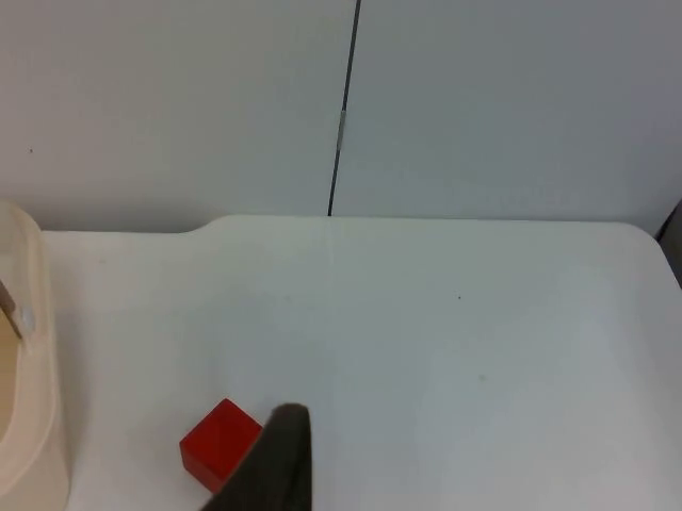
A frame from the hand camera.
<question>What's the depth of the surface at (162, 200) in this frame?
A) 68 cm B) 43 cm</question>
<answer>A)</answer>
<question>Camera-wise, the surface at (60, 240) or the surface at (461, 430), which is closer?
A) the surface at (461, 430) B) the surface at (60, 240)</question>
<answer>A)</answer>
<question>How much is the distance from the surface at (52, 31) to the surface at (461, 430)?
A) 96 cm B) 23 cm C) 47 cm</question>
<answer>C)</answer>
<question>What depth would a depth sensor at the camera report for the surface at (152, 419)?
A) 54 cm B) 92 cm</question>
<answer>A)</answer>
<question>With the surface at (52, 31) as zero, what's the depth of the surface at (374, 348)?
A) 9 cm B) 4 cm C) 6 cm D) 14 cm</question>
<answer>A)</answer>
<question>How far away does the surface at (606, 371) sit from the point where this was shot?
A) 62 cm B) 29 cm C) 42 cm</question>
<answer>A)</answer>
